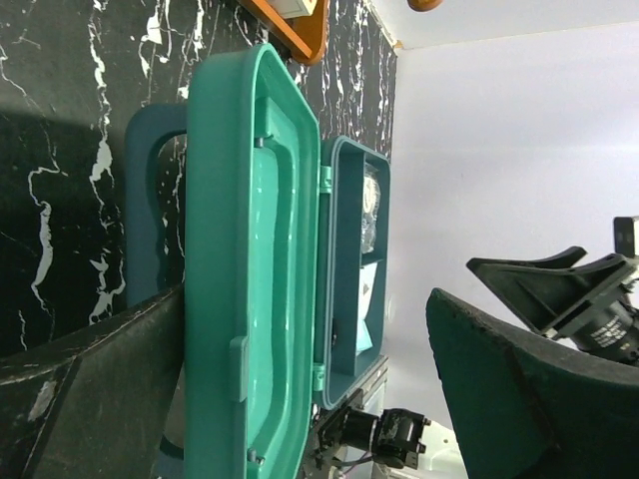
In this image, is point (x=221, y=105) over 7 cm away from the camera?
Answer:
Yes.
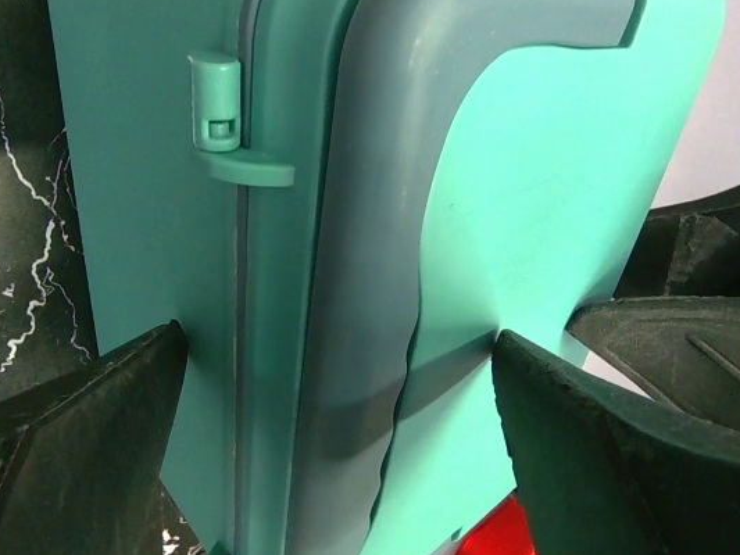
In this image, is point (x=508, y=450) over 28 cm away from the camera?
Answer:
No.
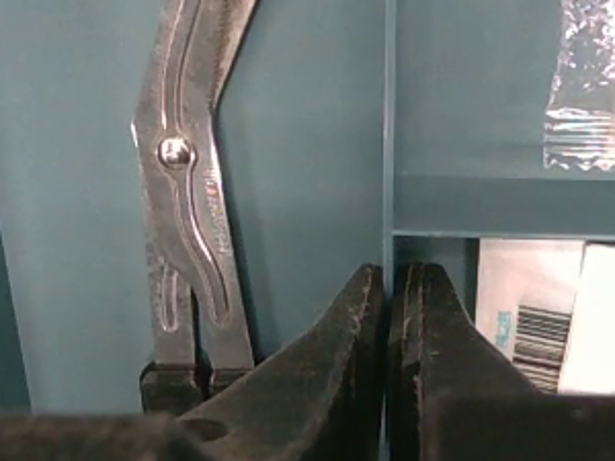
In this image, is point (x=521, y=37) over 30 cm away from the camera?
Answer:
No.
